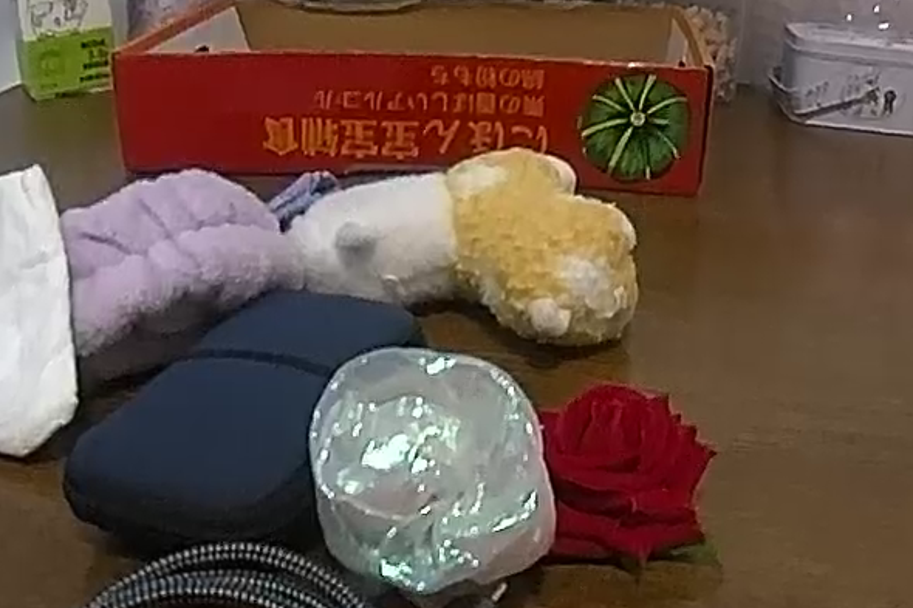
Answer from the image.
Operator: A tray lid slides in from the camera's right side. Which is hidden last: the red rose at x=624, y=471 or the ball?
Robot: the ball
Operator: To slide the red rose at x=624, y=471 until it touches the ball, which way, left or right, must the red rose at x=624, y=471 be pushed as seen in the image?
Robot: left
